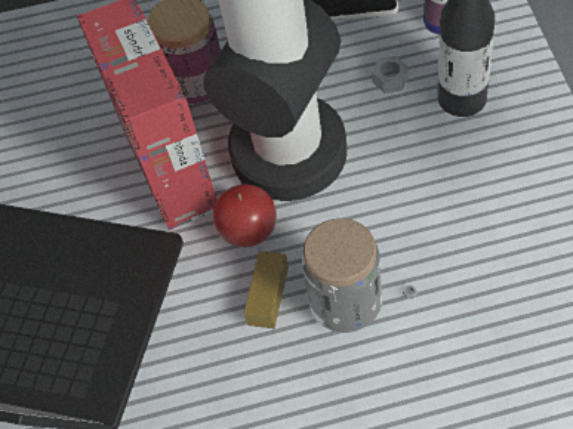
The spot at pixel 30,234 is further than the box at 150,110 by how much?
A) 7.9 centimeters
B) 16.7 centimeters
B)
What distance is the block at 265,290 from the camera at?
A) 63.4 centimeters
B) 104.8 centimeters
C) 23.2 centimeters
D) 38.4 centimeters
B)
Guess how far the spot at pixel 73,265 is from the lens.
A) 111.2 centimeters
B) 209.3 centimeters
A)
